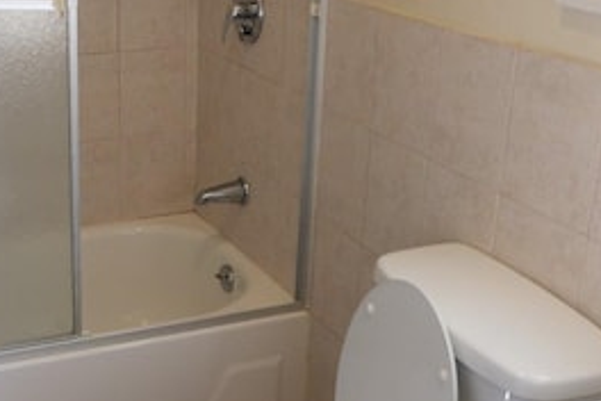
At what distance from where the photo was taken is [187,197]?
131 inches

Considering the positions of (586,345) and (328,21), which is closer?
(586,345)

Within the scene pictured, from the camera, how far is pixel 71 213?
2334mm

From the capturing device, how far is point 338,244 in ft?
8.01

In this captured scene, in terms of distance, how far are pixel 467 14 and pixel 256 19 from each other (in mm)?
939

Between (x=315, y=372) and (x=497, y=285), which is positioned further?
(x=315, y=372)

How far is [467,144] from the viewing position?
193 cm

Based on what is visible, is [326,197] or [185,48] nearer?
[326,197]

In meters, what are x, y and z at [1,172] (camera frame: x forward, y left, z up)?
(2.22, 0.70, 0.07)

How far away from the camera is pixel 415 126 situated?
208 centimetres

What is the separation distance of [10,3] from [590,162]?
1.22 metres

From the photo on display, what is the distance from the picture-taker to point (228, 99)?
299cm

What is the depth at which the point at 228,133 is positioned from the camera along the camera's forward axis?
3.02 metres

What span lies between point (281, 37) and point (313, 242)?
0.55 metres

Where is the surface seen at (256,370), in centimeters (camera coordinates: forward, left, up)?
(263, 12, -45)

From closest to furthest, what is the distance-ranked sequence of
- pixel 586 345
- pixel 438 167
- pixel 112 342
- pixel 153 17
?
1. pixel 586 345
2. pixel 438 167
3. pixel 112 342
4. pixel 153 17

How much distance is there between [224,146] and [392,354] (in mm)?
1413

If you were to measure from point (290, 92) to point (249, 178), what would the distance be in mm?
403

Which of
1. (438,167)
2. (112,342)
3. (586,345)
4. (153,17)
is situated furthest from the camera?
(153,17)

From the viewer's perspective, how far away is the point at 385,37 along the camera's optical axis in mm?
2129

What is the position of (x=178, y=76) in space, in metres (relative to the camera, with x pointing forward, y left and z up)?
(3.18, 0.40, 0.41)

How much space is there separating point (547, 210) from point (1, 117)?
119cm

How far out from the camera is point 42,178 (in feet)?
7.44
